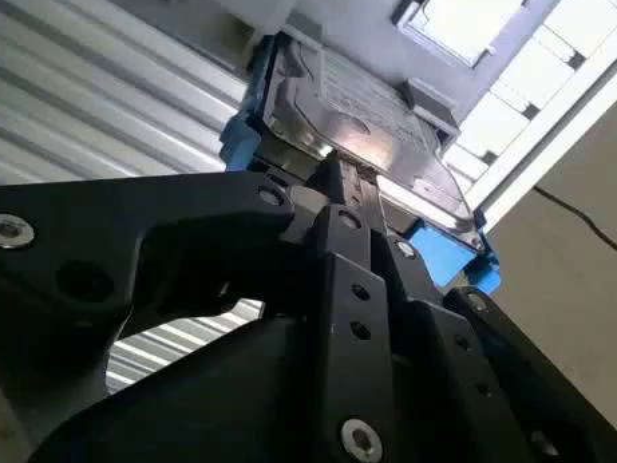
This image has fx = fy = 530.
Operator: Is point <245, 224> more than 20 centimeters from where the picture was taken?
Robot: no
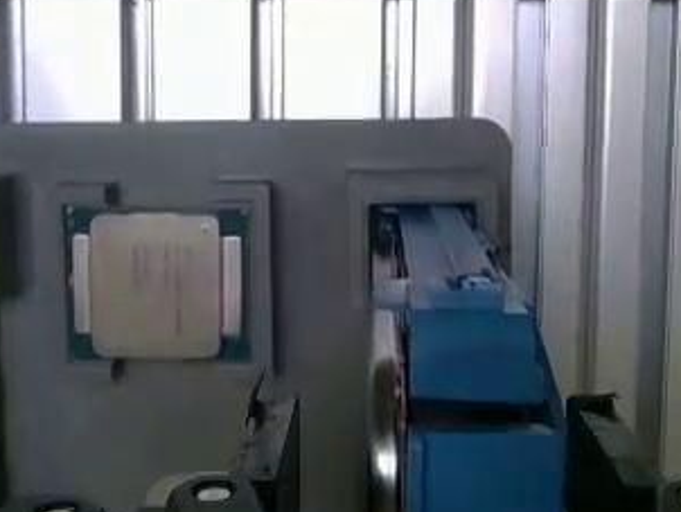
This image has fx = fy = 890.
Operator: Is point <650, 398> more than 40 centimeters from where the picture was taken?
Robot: no
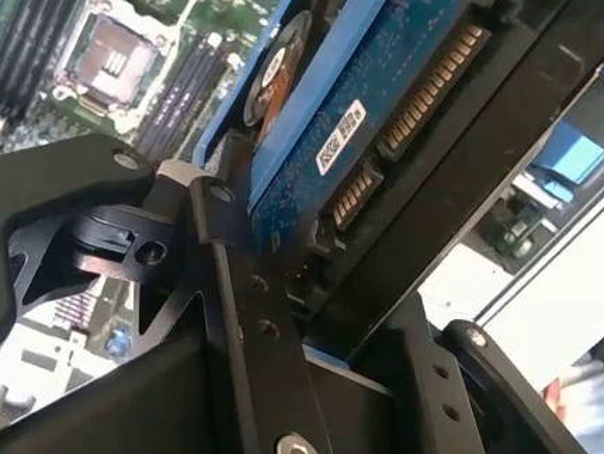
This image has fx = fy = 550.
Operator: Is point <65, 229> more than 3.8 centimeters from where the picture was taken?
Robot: yes
